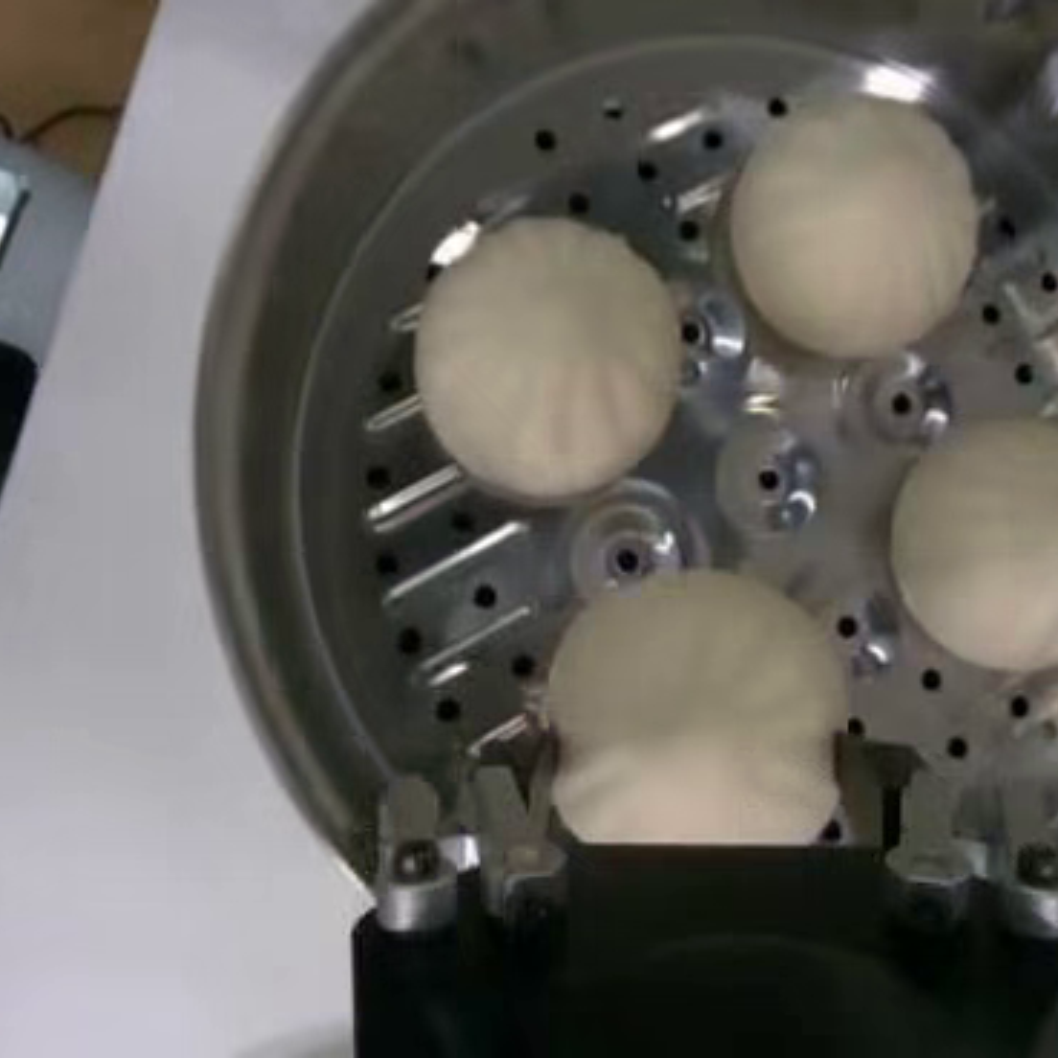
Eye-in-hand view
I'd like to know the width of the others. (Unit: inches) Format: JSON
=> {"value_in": 3.0}
